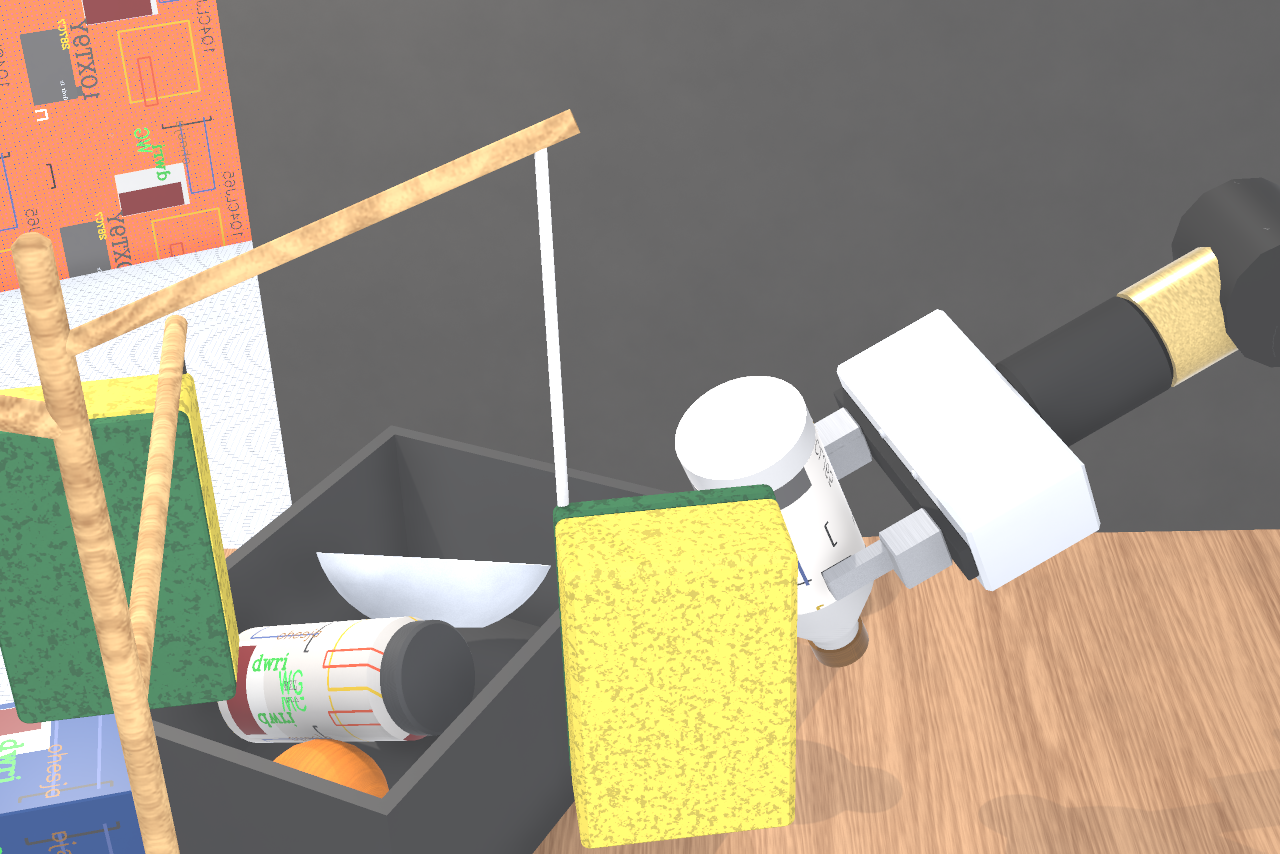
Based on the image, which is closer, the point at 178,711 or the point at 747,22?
the point at 178,711

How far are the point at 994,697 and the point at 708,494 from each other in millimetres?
663

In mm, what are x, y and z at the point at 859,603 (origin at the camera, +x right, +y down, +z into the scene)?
(108, 87, 897)

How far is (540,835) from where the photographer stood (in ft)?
3.196

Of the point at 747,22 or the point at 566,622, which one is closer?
the point at 566,622

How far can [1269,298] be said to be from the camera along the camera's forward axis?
87.2 centimetres

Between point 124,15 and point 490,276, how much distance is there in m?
2.222

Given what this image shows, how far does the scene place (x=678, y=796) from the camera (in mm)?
459

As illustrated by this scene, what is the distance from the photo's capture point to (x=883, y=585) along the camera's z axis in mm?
1175

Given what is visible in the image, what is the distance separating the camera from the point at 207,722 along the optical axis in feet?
3.315

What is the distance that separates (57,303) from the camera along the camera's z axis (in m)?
0.404

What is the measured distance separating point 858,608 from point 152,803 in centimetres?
48.5

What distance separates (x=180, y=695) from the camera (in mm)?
635

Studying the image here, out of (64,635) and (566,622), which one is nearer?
(566,622)

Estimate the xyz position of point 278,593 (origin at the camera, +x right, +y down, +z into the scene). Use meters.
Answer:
(-0.207, 0.095, 1.047)

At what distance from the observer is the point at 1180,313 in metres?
0.879

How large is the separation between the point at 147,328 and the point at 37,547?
2.849 meters
